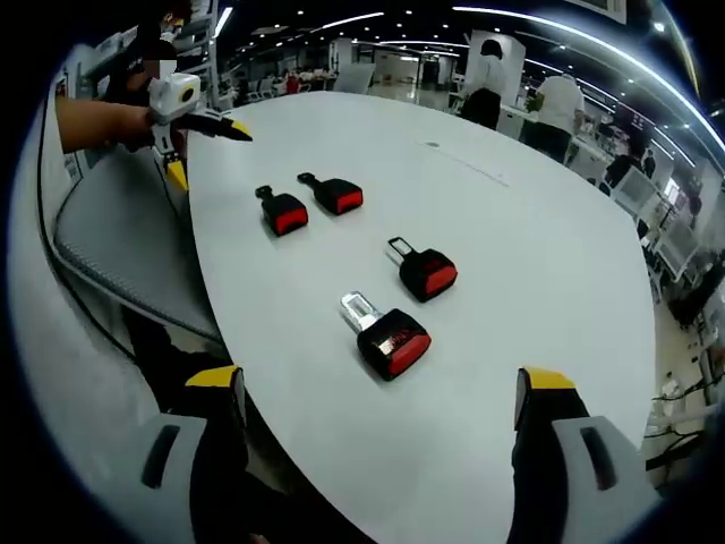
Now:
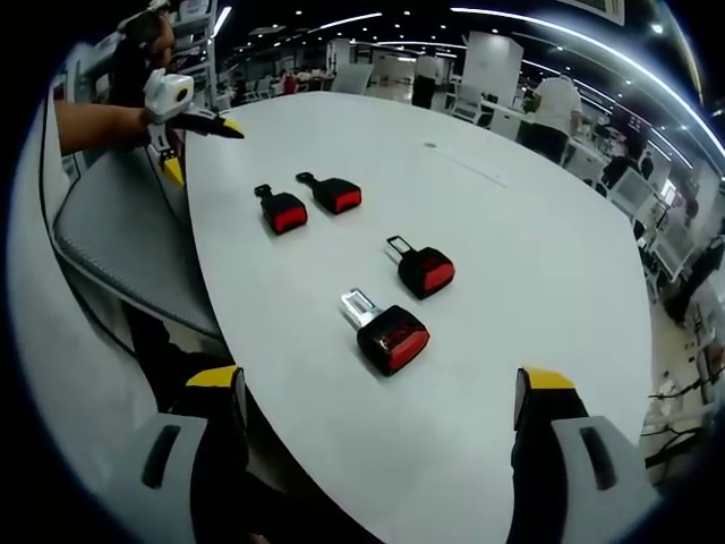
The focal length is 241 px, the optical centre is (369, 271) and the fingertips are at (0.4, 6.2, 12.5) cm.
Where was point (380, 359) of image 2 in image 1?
[380, 364]
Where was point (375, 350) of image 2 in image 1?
[375, 355]
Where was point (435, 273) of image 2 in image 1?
[437, 276]
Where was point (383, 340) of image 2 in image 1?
[383, 344]
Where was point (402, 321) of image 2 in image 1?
[403, 325]
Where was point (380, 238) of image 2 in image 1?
[381, 239]
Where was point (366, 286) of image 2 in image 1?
[367, 288]
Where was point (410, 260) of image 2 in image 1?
[412, 262]
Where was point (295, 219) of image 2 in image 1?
[295, 220]
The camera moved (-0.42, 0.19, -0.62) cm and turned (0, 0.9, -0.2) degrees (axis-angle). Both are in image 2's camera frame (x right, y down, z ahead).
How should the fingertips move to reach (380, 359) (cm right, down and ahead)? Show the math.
Match in image 1: (380, 364)
Lens distortion: small
Corrected for the turn = (380, 364) rotated by (0, -0.9, 0.2) degrees = (376, 364)
Parallax in y = 364 - 359 = 5 px, too small to triangulate
Estimated depth ≈ 19.8 cm
Right of the camera ≈ 0.9 cm
Down from the camera ≈ 7.7 cm
From the fingertips = (right, down, depth) - fingertips = (0.9, 7.7, 19.8) - (0.4, 6.2, 12.5) = (0.5, 1.5, 7.3) cm
If I closed now, would that point be between the fingertips? no
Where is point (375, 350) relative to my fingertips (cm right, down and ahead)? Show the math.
Match in image 1: (375, 355)
Lens distortion: small
Corrected for the turn = (375, 355) rotated by (0, -0.9, 0.2) degrees = (371, 355)
Parallax in y = 355 - 350 = 5 px, too small to triangulate
Estimated depth ≈ 20.0 cm
Right of the camera ≈ 0.5 cm
Down from the camera ≈ 6.9 cm
From the fingertips = (right, down, depth) - fingertips = (0.5, 6.9, 20.0) - (0.4, 6.2, 12.5) = (0.1, 0.7, 7.5) cm
If I closed now, would that point be between the fingertips? no
